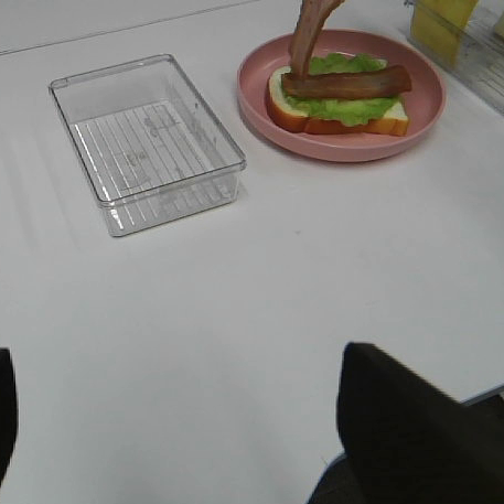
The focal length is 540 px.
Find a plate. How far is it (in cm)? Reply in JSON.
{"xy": [424, 102], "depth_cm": 56.0}
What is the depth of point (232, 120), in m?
0.578
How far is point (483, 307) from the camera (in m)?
0.420
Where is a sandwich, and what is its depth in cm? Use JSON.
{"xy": [338, 93], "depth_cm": 54.4}
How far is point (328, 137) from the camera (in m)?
0.546
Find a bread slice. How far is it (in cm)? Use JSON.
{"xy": [289, 118], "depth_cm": 54.5}
